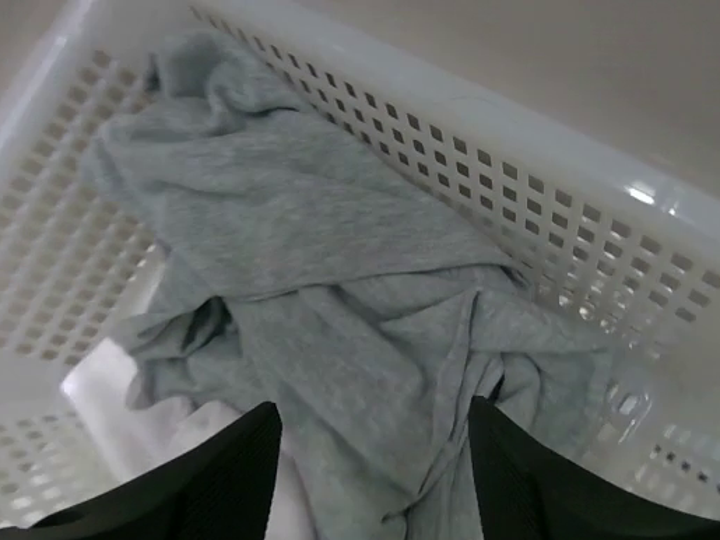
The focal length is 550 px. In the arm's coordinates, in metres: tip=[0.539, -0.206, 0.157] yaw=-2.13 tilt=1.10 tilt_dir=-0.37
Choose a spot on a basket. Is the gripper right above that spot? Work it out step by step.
Basket: at (716, 430)
Going straight down, the gripper lands at: (447, 422)
Error right in the picture ≈ 0.100 m
Error up in the picture ≈ -0.006 m
Picture right, in the arm's axes = (cos(yaw), sin(yaw)) = (cos(-2.13), sin(-2.13)) = (-0.531, -0.848)
Picture up, in the arm's axes = (-sin(yaw), cos(yaw)) = (0.848, -0.531)
Move = error right · picture right + error up · picture up = 0.100 · (-0.531, -0.848) + (-0.006) · (0.848, -0.531) = (-0.058, -0.082) m
Goal = tip + move = (0.539, -0.206) + (-0.058, -0.082) = (0.481, -0.288) m
Distance to move = √((-0.058)² + (-0.082)²) = 0.100 m
Lined up (within 0.02 m)? 0.100 ≥ 0.02, so no
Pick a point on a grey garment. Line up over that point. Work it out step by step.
Grey garment: at (325, 290)
Going straight down, the gripper lands at: (447, 422)
Error right in the picture ≈ -0.046 m
Error up in the picture ≈ 0.055 m
Picture right, in the arm's axes = (cos(yaw), sin(yaw)) = (cos(-2.13), sin(-2.13)) = (-0.531, -0.848)
Picture up, in the arm's axes = (-sin(yaw), cos(yaw)) = (0.848, -0.531)
Move = error right · picture right + error up · picture up = -0.046 · (-0.531, -0.848) + 0.055 · (0.848, -0.531) = (0.071, 0.010) m
Goal = tip + move = (0.539, -0.206) + (0.071, 0.010) = (0.610, -0.196) m
Distance to move = √(0.071² + 0.010²) = 0.072 m
Lined up to begin with (within 0.02 m)? 0.072 ≥ 0.02, so no
